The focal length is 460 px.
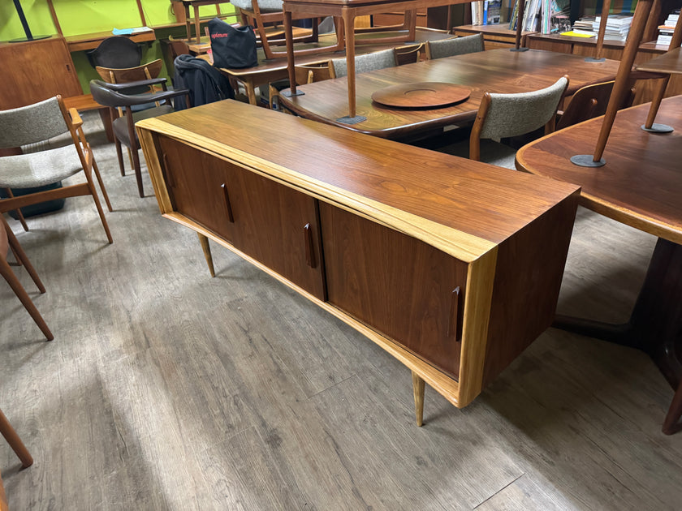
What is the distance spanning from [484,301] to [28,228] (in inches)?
110

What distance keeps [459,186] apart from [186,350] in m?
1.20

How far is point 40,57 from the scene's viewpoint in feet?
14.8

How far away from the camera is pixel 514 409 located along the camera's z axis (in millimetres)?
1396

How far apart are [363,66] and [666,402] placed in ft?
7.03

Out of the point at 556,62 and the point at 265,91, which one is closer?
the point at 556,62

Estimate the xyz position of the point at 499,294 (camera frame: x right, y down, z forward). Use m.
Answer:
(0.34, 0.08, 0.99)

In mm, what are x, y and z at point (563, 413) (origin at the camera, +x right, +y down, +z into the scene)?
(666, 473, 1366)

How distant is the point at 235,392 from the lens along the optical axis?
1541mm

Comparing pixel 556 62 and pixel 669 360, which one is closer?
pixel 669 360

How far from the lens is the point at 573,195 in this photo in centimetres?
105

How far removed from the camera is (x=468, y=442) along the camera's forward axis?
4.30ft

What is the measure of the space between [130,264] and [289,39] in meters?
1.35

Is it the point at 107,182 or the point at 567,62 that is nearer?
the point at 567,62

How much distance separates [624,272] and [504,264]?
4.34 ft

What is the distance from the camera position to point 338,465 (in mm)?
1280

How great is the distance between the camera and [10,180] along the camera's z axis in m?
2.22

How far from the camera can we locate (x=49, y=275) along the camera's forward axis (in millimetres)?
2268

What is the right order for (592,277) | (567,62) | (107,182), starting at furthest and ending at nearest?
(107,182) → (567,62) → (592,277)

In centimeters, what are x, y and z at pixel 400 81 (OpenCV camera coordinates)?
(29, -85, 221)

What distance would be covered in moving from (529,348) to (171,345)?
4.37ft

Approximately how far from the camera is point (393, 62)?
2.73m

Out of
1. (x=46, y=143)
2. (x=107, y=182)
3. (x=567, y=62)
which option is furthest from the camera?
(x=46, y=143)
